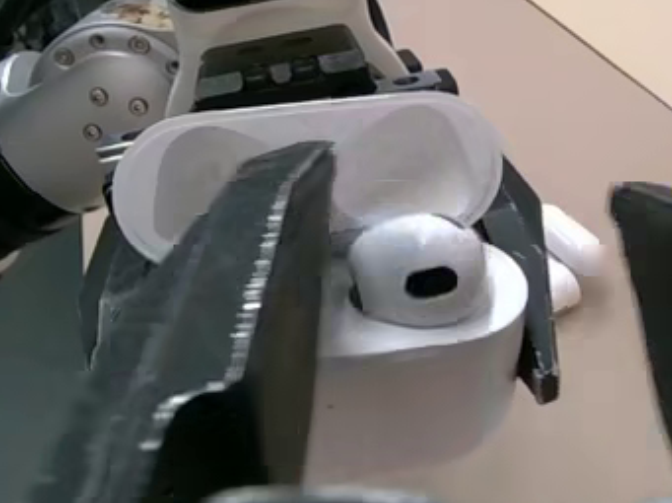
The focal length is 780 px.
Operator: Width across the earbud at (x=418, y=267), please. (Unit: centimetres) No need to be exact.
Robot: 2 cm
